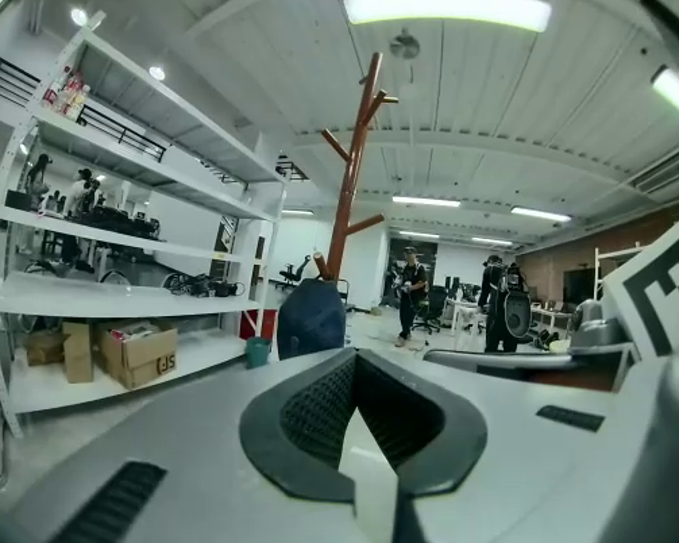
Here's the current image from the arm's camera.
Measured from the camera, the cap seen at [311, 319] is 0.32 m away.
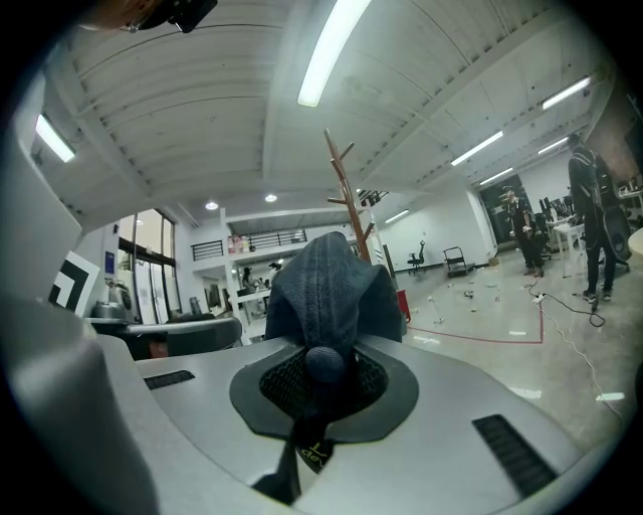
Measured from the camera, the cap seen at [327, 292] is 0.09 m away.
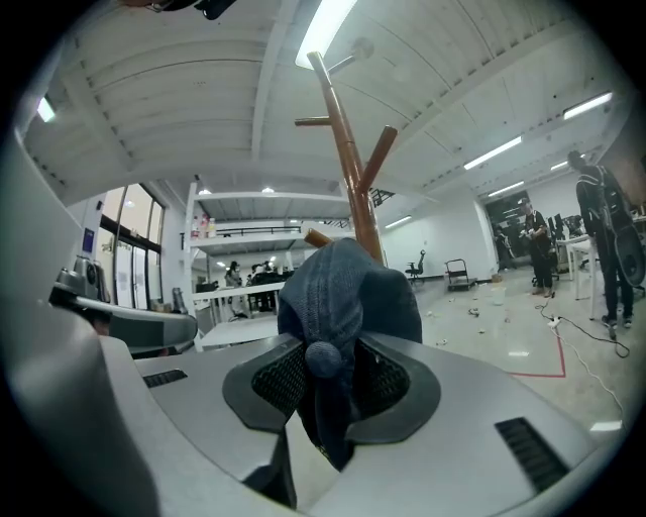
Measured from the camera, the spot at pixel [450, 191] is 3.39 m away.
